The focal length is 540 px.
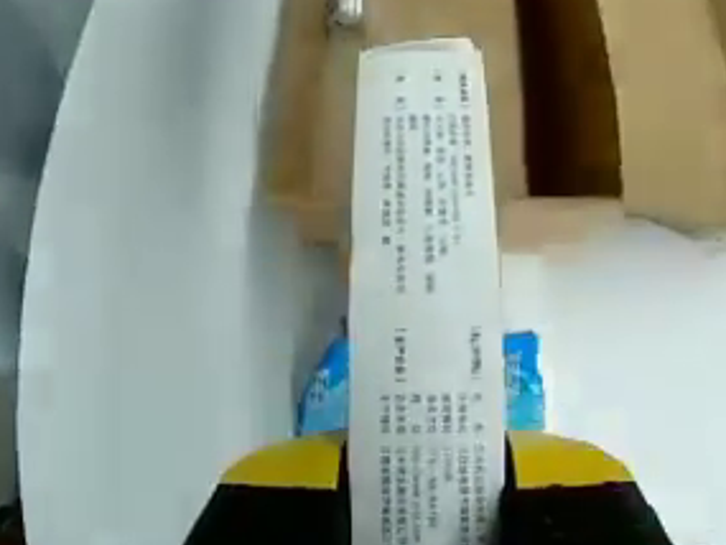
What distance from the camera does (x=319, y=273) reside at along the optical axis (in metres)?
0.303

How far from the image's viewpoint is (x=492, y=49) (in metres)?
0.319

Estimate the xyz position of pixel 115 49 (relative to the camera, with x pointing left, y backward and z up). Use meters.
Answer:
(0.187, -0.341, 0.156)

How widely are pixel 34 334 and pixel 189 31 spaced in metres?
0.234

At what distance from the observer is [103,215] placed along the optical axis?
0.318 meters

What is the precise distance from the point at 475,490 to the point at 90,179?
325 millimetres

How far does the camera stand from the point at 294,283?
30.3cm

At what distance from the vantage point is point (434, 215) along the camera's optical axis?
0.333 feet

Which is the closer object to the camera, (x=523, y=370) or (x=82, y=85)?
(x=523, y=370)

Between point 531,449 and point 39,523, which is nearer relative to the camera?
point 531,449

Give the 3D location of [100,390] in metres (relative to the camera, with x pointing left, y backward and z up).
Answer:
(0.161, -0.298, -0.076)

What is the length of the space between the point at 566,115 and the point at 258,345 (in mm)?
216

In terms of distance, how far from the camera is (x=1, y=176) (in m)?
0.314

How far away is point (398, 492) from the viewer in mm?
87

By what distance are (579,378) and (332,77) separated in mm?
235

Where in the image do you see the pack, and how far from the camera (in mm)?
[426, 233], 101 mm

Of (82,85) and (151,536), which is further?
(82,85)

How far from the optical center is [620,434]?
276 millimetres

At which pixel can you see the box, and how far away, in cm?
(650, 3), 25.5 cm
